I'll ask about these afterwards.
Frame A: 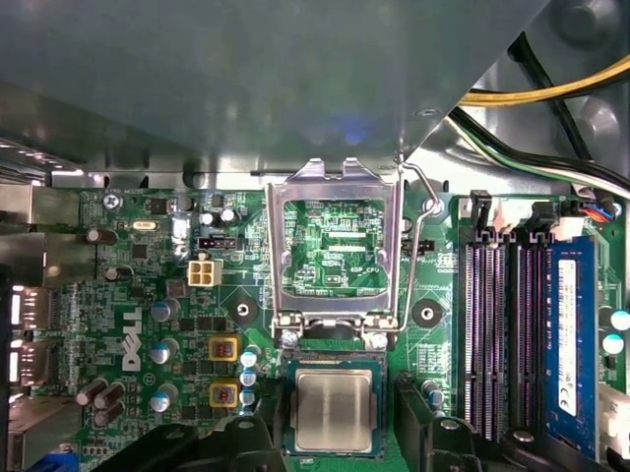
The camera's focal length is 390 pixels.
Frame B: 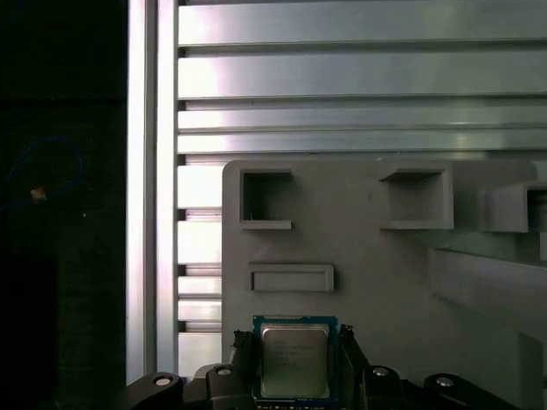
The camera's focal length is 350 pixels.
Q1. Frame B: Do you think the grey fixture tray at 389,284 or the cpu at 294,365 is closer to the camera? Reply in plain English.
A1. The cpu is the nearer one.

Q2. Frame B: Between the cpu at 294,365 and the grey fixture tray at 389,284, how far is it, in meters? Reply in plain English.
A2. Just about 0.116 metres.

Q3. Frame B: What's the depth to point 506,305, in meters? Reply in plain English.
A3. I'd say 0.153 metres.

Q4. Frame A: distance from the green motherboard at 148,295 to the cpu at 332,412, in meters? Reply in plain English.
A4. They're about 0.089 metres apart.

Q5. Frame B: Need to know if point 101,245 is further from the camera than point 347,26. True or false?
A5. true

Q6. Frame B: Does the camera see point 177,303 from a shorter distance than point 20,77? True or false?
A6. true

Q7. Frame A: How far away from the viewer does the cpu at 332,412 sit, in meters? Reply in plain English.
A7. 0.151 metres from the camera.

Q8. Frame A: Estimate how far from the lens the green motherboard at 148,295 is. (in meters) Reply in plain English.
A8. I'd estimate 0.161 metres.

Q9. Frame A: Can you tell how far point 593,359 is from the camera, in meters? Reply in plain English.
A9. Its depth is about 0.125 metres.

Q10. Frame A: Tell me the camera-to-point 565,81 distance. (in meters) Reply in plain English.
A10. 0.170 metres, roughly.

